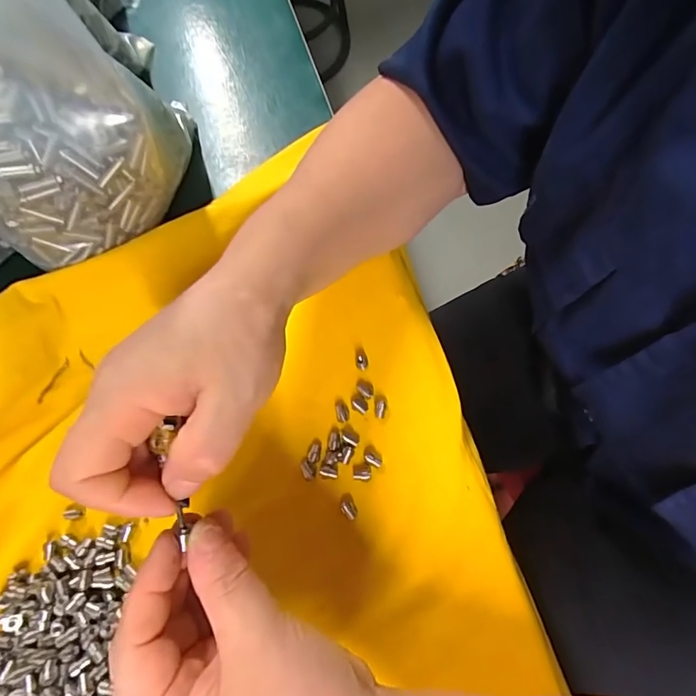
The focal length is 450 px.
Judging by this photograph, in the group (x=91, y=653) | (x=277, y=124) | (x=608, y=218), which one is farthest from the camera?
(x=277, y=124)

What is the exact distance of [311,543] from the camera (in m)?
0.25

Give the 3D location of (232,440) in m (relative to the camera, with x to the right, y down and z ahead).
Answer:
(-0.043, 0.035, 0.173)

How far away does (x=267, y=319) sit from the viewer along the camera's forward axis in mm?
193

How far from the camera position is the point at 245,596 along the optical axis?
174mm

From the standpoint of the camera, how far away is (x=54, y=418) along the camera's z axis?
291mm

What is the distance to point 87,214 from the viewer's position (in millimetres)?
266

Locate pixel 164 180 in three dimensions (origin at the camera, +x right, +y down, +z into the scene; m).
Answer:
(-0.114, -0.105, 0.290)

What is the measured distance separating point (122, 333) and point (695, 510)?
33.1cm

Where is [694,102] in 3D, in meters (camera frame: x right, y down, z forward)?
(0.129, -0.091, 0.162)

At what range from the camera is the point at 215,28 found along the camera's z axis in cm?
37.8

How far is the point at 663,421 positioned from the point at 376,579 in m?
0.17

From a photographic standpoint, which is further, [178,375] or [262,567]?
[262,567]

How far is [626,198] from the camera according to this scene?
0.648 ft

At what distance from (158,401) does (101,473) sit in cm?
3.0

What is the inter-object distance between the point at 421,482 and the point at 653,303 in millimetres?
151

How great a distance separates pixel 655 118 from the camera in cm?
17.5

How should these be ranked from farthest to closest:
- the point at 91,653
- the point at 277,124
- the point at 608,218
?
the point at 277,124
the point at 91,653
the point at 608,218

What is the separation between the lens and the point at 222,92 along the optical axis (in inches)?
14.18

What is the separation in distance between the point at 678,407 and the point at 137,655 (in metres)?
0.25

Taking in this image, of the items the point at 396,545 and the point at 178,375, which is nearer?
the point at 178,375

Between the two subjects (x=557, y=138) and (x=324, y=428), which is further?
(x=324, y=428)
